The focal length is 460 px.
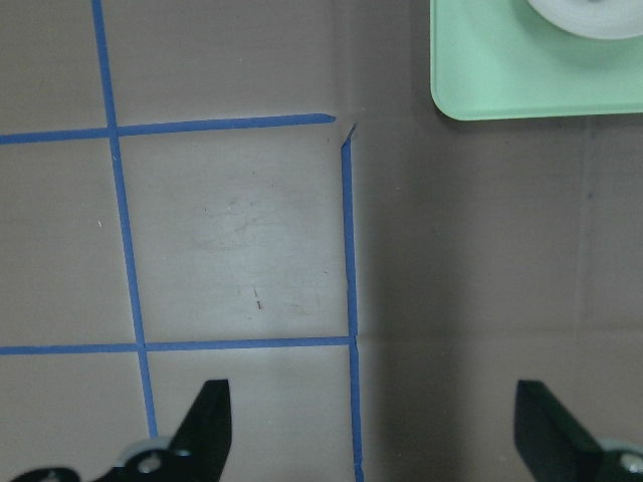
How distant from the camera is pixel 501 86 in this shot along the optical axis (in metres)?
0.454

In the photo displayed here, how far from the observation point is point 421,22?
0.450m

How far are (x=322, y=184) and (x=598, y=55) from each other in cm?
29.5

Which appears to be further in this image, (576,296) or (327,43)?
(576,296)

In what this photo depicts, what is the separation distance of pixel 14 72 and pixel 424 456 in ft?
1.996

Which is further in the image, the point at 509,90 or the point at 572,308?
the point at 572,308

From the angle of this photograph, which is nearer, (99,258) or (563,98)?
(563,98)

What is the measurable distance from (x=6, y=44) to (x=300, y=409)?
1.630 feet

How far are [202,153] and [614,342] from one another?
19.04 inches

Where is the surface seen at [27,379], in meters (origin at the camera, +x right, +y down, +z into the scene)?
(-0.348, 0.162, 0.540)

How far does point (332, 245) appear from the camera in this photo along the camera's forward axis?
0.494 meters

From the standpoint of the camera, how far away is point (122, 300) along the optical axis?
0.517 metres

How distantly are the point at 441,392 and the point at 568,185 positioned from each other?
0.849 feet

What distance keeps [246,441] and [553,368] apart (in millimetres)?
356

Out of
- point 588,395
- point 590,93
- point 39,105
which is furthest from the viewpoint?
point 588,395

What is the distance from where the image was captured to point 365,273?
49.8 centimetres

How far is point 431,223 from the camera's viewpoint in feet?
1.592

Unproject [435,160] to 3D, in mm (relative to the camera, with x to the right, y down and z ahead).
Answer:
(112, -82, 473)

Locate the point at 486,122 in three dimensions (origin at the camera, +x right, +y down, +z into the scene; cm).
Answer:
(16.0, -11.8, 46.4)

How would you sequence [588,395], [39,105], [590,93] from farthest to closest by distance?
[588,395] > [39,105] > [590,93]

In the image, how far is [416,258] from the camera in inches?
19.40

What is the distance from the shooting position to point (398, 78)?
46.0 centimetres

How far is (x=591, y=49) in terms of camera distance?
17.51 inches
